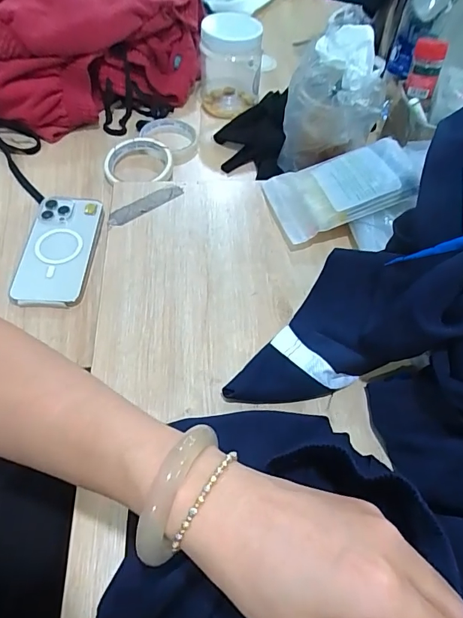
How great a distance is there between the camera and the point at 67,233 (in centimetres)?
53.5

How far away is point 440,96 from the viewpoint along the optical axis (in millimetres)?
559

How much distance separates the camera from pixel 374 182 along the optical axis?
19.10 inches

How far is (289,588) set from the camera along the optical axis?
0.17 metres

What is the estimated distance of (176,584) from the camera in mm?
268

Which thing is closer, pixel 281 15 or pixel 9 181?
pixel 9 181

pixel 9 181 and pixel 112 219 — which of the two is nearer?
pixel 112 219

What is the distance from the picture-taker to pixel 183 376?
0.40 metres

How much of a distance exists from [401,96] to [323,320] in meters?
0.43

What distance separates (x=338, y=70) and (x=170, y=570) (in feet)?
1.66

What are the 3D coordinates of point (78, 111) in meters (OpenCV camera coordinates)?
(-0.232, -0.299, 0.659)

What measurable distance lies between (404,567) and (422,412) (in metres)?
0.21

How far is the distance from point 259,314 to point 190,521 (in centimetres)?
27.1

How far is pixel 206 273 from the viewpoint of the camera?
0.47 m

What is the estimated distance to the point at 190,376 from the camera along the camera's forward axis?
15.84 inches

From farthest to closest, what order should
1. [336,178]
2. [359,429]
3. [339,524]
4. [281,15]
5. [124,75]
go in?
[281,15] > [124,75] > [336,178] > [359,429] > [339,524]

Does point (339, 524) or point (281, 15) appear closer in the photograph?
point (339, 524)

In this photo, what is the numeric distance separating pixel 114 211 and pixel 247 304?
20.6 cm

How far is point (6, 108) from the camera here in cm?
62.5

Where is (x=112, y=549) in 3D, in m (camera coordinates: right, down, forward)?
(-0.089, 0.180, 0.325)

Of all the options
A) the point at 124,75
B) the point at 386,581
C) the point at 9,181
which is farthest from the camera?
the point at 124,75

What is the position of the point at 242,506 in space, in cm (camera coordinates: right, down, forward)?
(0.5, 9.0, 19.5)

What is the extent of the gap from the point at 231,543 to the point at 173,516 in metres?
0.03
